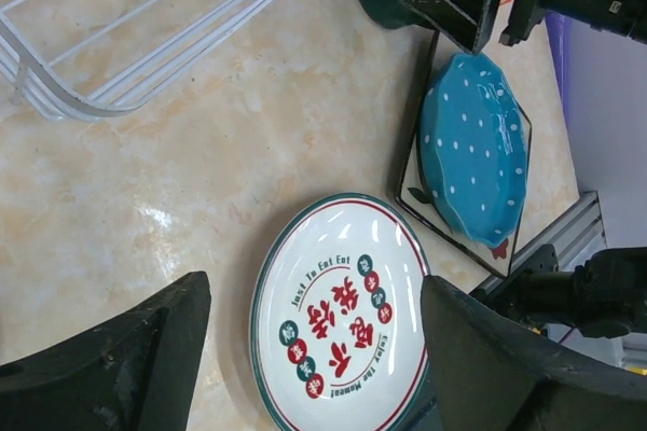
If you cut the picture in two and binned the half without the part of the blue white-dotted plate at (x=470, y=130), which half, right or left, did you bin?

left

To push the blue white-dotted plate at (x=470, y=130) off the nearer of the photo's left and right edges, which side of it do I poke, left or right?

left

